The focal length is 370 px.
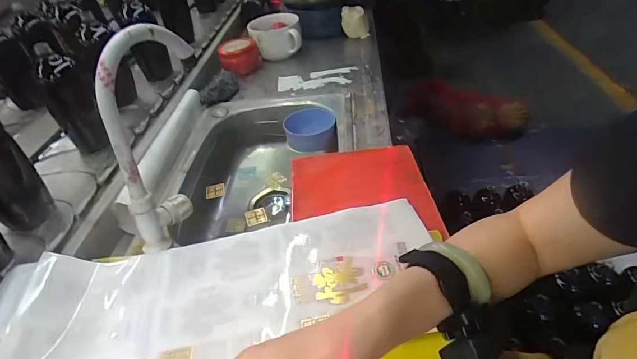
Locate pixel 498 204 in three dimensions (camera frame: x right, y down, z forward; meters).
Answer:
(0.564, 0.078, 1.162)

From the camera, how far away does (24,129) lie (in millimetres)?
832

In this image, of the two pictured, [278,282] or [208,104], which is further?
[208,104]

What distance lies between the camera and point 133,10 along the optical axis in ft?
2.884

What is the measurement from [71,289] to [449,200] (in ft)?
3.325

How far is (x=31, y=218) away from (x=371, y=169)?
55.4cm

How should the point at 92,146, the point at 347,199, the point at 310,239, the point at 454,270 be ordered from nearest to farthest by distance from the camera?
the point at 454,270
the point at 310,239
the point at 347,199
the point at 92,146

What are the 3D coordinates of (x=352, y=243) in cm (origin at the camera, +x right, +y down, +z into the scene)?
(4.6, 8.6, 49.8)

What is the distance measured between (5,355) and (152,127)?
0.477 m

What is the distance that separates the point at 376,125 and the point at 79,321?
1.906 feet

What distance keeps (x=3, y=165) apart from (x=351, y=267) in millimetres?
525

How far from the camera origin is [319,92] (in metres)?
0.893

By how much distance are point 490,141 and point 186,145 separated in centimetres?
159.2

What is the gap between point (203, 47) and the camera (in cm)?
110.4

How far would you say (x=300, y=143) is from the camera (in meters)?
0.786

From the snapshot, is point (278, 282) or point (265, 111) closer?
point (278, 282)

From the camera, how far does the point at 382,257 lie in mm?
474

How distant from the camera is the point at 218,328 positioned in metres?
0.432

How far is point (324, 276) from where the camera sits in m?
0.464

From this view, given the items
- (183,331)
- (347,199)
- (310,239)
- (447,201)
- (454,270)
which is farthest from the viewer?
(447,201)

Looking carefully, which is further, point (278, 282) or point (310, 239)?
point (310, 239)

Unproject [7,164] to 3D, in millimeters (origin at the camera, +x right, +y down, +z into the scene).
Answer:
(-458, -22, 546)

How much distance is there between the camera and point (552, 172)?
1.666 meters
